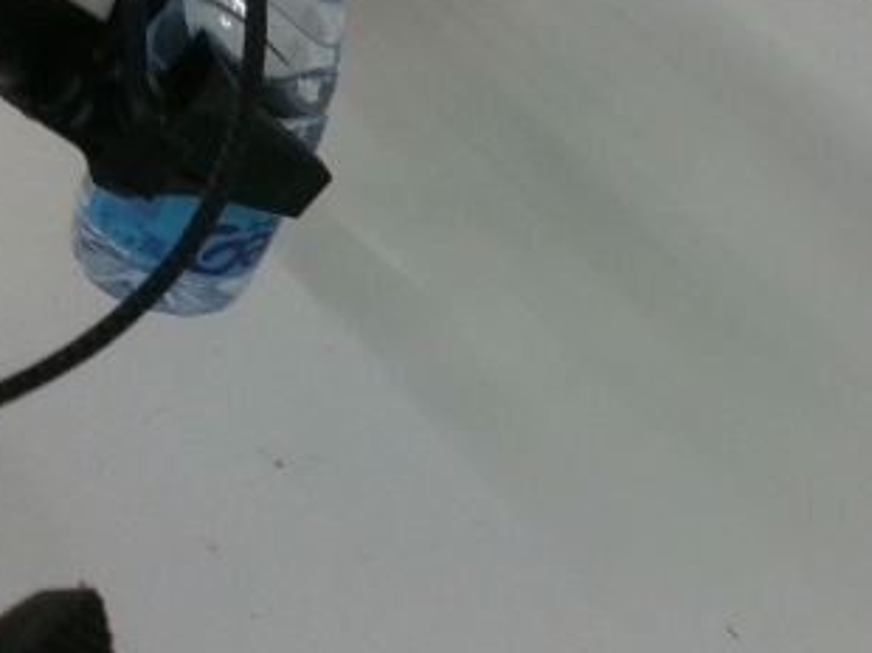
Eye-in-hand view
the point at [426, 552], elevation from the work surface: 0.0 cm
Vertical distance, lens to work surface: 46.8 cm
